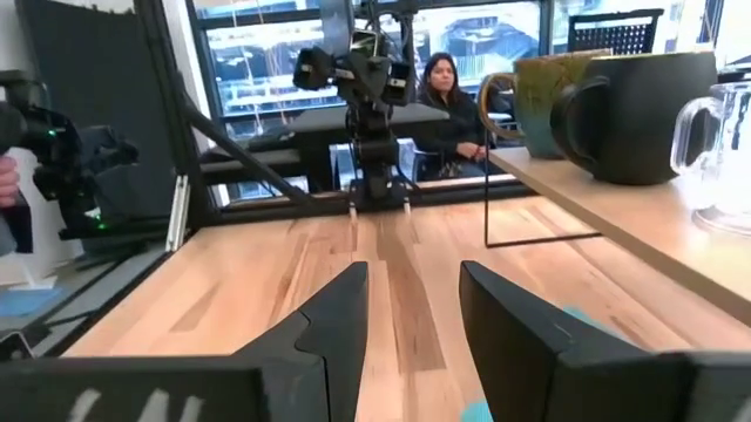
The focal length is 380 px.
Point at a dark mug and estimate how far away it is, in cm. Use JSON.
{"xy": [614, 113], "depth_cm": 30.7}
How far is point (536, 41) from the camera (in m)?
3.490
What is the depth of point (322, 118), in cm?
120.9
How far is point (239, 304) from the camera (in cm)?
48.5
